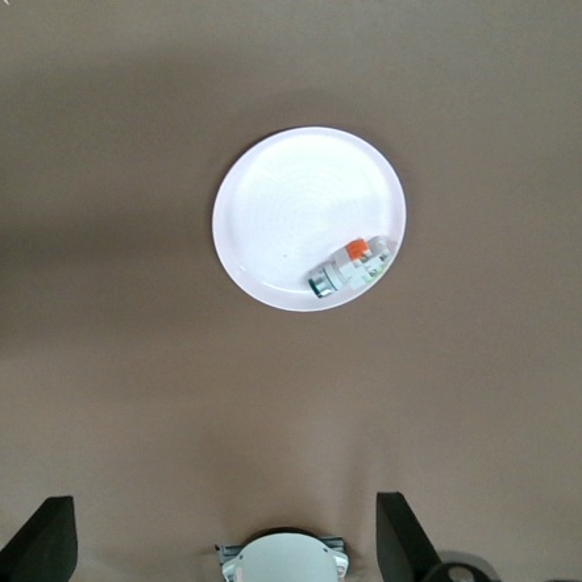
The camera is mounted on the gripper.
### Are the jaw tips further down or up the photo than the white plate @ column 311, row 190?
Down.

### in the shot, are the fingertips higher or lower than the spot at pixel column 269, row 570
Higher.

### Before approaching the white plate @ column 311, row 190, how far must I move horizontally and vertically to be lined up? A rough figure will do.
Right 6cm; up 14cm.

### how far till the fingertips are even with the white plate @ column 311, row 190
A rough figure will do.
34cm.

